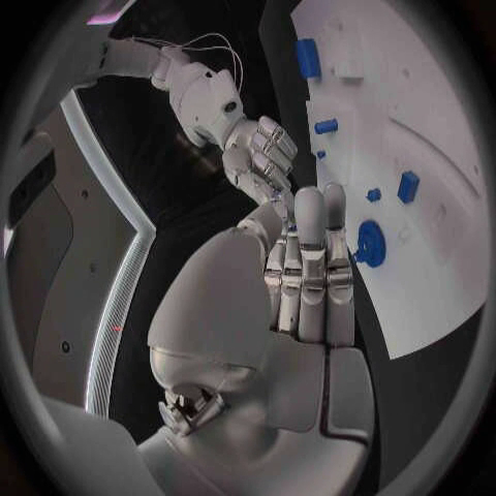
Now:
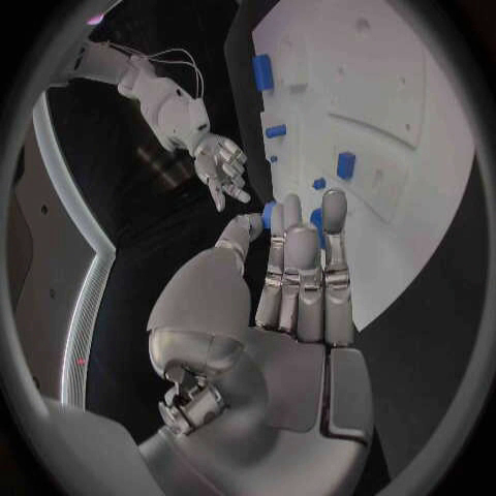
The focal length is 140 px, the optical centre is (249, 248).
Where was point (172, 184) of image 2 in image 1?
[211, 169]
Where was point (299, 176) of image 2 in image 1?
[350, 179]
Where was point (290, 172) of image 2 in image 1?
[340, 172]
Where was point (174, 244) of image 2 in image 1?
[212, 228]
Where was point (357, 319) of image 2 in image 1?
[390, 350]
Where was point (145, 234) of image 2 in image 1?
[184, 216]
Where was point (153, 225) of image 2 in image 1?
[193, 208]
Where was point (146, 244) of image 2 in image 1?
[185, 226]
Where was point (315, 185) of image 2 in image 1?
[369, 196]
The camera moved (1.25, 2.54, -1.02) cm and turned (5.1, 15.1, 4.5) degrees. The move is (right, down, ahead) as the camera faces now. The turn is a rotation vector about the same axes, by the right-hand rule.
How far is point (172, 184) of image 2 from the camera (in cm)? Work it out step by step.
In image 1: (211, 169)
Lens distortion: too large to triangulate
Estimated depth ≈ 118.0 cm
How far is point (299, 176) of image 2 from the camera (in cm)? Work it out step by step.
In image 1: (350, 179)
Lens distortion: too large to triangulate
Estimated depth ≈ 24.3 cm
